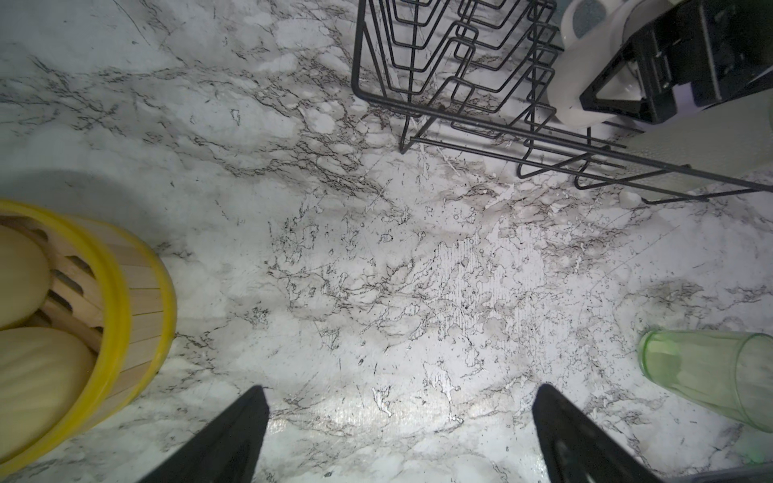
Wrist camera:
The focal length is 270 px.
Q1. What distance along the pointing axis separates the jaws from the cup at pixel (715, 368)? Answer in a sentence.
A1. The forward offset of the cup at pixel (715, 368) from the gripper's fingertips along the approach axis is 11.6 centimeters.

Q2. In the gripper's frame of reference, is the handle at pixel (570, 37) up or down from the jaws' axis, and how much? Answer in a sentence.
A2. The TCP, moving up or down in gripper coordinates to center on the handle at pixel (570, 37), needs to go 14.4 centimeters up.

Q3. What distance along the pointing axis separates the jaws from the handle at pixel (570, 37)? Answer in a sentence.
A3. The forward offset of the handle at pixel (570, 37) from the gripper's fingertips along the approach axis is 28.5 centimeters.

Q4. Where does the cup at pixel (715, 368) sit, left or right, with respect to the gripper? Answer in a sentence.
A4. With the gripper as reference, the cup at pixel (715, 368) sits to the right.

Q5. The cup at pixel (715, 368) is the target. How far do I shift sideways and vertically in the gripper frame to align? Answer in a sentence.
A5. To center the cup at pixel (715, 368) on the tool axis, the gripper moves 30.4 centimeters right and 12.3 centimeters down.

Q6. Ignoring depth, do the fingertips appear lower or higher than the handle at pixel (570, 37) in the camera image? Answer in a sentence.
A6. The fingertips are lower in the camera image.

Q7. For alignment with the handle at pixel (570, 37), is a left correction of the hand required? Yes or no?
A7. no

